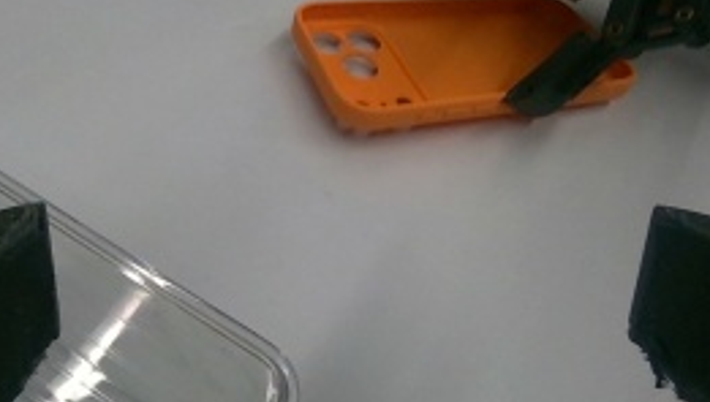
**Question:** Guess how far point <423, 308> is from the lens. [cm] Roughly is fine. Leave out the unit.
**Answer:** 20

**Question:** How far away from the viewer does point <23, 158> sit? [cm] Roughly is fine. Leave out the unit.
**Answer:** 20

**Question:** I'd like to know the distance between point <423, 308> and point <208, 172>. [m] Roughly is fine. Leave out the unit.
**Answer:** 0.09

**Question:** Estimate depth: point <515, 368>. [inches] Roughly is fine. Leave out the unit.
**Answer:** 8

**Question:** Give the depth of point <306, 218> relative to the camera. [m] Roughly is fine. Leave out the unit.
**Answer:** 0.21

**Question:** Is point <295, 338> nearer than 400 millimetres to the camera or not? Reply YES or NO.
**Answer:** YES.

